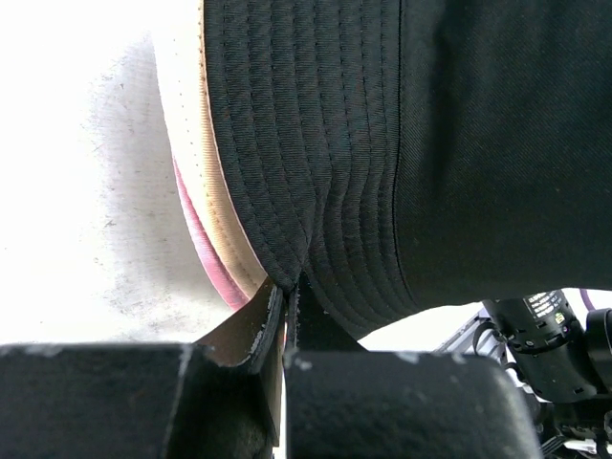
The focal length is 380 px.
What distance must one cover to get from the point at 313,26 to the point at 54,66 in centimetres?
14.4

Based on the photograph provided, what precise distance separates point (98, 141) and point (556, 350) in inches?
13.36

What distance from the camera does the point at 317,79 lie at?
0.124 meters

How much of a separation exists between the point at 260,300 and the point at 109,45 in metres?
0.186

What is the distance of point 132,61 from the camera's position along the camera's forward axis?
0.217m

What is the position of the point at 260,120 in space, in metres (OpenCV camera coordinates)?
(-0.014, -0.037, 0.123)

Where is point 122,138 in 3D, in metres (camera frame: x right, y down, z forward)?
(-0.100, -0.053, 0.207)

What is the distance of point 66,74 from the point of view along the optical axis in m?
0.188

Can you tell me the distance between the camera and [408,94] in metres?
0.132

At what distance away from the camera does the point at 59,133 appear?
7.18 inches

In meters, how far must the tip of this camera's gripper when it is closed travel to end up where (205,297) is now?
0.104

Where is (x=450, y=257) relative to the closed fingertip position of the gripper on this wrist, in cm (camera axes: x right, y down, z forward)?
(6.5, -0.7, 0.3)

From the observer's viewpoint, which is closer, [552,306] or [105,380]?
[105,380]

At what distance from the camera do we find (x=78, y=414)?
0.030 m

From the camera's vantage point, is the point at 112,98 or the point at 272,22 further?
the point at 112,98

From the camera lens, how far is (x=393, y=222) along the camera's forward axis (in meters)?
0.147

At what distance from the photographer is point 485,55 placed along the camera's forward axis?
12.1 centimetres

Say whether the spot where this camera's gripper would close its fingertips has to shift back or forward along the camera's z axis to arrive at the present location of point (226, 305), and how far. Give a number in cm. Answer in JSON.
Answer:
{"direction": "forward", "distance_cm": 9.5}

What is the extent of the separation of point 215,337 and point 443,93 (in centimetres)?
11.0

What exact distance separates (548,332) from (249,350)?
0.289m

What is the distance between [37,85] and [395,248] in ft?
0.601

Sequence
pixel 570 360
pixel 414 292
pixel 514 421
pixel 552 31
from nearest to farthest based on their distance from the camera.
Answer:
pixel 514 421 → pixel 552 31 → pixel 414 292 → pixel 570 360

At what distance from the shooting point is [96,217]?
0.190 metres

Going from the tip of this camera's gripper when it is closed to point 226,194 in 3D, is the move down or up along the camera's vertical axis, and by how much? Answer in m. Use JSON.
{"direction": "up", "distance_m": 0.030}

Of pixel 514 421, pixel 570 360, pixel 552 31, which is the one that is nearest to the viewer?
pixel 514 421

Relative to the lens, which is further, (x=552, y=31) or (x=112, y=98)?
(x=112, y=98)

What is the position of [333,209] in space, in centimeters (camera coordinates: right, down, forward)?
(1.1, -0.9, 14.0)
